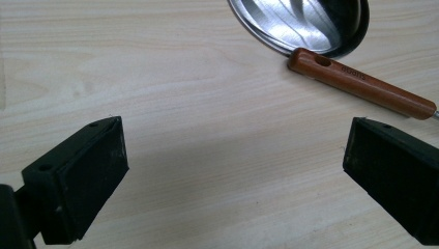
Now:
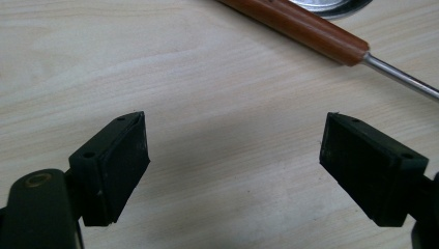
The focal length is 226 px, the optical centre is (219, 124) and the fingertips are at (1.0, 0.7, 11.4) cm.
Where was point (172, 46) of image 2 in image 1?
[194, 74]
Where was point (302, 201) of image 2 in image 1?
[303, 214]
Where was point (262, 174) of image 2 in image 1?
[269, 188]
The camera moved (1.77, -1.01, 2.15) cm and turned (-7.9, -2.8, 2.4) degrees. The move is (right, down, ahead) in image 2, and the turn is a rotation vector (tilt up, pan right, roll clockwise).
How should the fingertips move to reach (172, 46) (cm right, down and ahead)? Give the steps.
Match in image 1: (194, 74)
Lens distortion: small
Corrected for the turn = (194, 74) rotated by (7.9, 2.8, -2.4) degrees = (202, 41)
Shift in x = 202 - 172 = 30 px
Pixels from centre = 202 - 219 = -17 px
Depth = (focal length × move right - pixels from centre × move ahead) / shift = (226 × 1.77 - (-17) × 2.15) / 30 = (400.02 - (-36.55)) / 30 = 436.57 / 30 = 14.6 cm
Right of the camera = (x - centre x) × depth / focal length = (172 - 219) × 14.6 / 226 = -3.0 cm
Down from the camera = (y - centre y) × depth / focal length = (46 - 124) × 14.6 / 226 = -5.0 cm
From the fingertips = (right, down, depth) - fingertips = (-3.0, -5.0, 14.6) - (1.0, 0.7, 11.4) = (-4.0, -5.7, 3.2) cm
Is that point where the fingertips would close? no
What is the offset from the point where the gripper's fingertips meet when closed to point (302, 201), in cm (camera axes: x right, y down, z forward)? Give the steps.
Match in image 1: (303, 214)
Lens distortion: small
Corrected for the turn = (303, 214) rotated by (7.9, 2.8, -2.4) degrees = (315, 177)
Shift in y = 177 - 201 = -24 px
Pixels from centre = 177 - 124 = 53 px
Depth = (focal length × move down - pixels from centre × move ahead) / shift = (226 × (-1.01) - 53 × 2.15) / (-24) = (-228.26 - 113.95) / (-24) = -342.21 / (-24) = 14.3 cm
Right of the camera = (x - centre x) × depth / focal length = (302 - 219) × 14.3 / 226 = 5.3 cm
Down from the camera = (y - centre y) × depth / focal length = (201 - 124) × 14.3 / 226 = 4.9 cm
From the fingertips = (right, down, depth) - fingertips = (5.3, 4.9, 14.3) - (1.0, 0.7, 11.4) = (4.3, 4.2, 2.9) cm
Is that point where the fingertips would close? no
